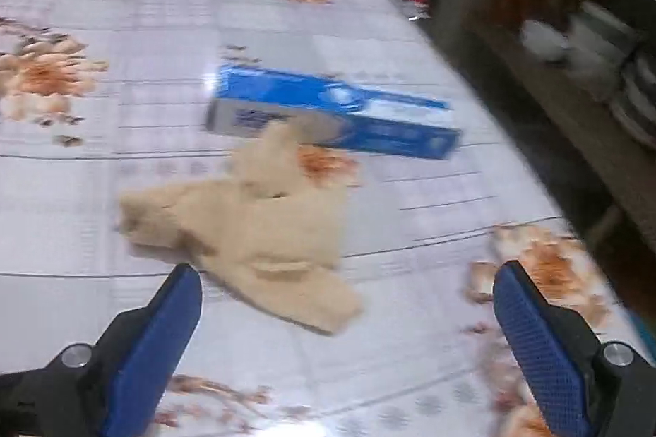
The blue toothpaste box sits 32.8 cm from the camera.
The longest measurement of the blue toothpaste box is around 19.6 cm.
